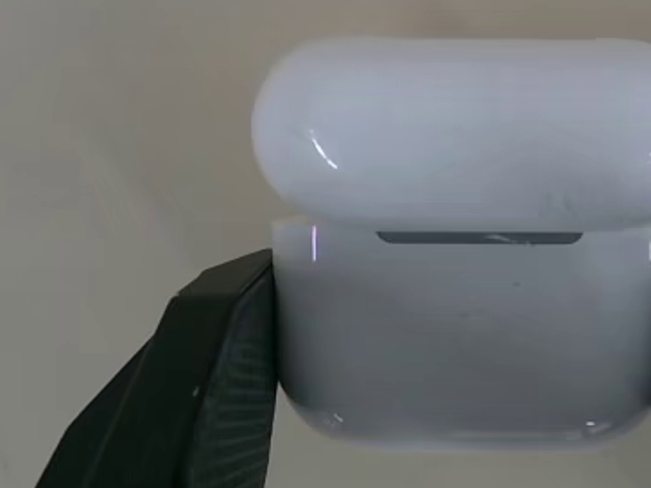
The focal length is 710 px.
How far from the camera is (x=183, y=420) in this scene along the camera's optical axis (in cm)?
6.6

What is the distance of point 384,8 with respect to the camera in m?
0.109

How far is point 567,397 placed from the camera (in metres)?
0.083

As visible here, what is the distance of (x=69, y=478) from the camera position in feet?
0.219

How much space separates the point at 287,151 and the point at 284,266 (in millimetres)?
17

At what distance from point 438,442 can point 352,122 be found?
0.041m

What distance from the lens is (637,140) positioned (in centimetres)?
6.9

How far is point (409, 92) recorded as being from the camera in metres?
0.073

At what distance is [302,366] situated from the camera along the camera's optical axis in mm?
90

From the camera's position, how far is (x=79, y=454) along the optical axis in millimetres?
68

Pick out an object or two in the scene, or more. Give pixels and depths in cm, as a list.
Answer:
- small glossy white rounded case [477,257]: 8.0 cm

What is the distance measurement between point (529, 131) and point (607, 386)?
33 mm

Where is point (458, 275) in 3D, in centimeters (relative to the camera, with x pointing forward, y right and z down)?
(8.1, 1.5, 0.4)

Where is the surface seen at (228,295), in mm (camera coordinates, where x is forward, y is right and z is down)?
(80, -10, 6)
